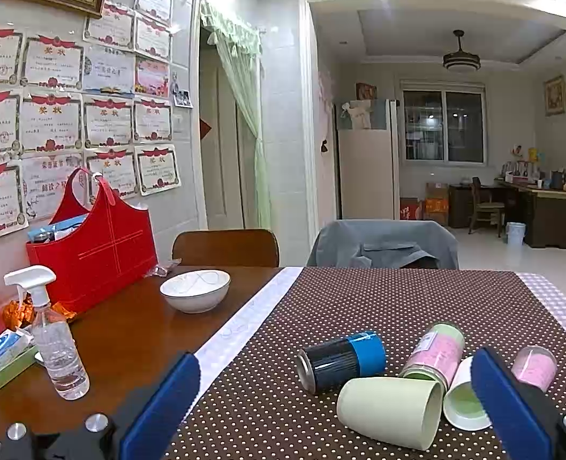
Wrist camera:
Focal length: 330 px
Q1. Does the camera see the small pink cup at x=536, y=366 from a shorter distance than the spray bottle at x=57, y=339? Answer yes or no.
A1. Yes

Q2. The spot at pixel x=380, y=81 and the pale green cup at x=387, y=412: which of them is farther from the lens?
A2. The spot at pixel x=380, y=81 is the more distant one.

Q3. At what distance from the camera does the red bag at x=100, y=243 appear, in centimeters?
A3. About 82.9 centimeters from the camera.

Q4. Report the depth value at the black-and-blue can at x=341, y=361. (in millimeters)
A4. 396 millimeters from the camera.

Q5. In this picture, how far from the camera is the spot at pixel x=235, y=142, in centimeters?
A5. 249.3 centimeters, roughly.

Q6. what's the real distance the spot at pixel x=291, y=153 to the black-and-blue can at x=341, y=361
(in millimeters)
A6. roughly 2253 millimeters

